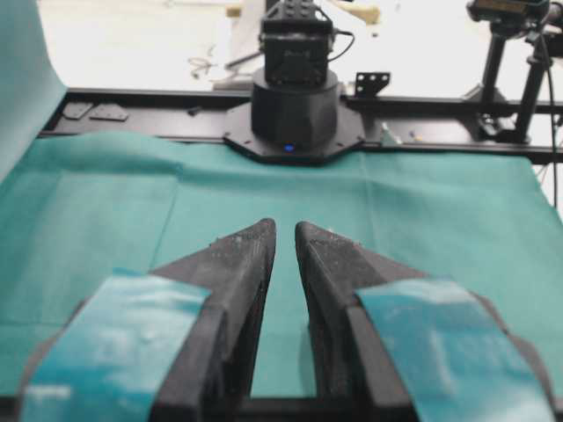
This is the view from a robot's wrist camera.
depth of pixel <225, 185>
~0.674 meters.
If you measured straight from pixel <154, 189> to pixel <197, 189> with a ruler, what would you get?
~0.051 meters.
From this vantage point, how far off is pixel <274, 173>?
~0.696 meters.
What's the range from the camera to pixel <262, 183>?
~0.679 meters.
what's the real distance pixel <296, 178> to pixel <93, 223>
~0.243 meters.
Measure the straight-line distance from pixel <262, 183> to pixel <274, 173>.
~0.025 meters.
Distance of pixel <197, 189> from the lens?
~0.665 meters.
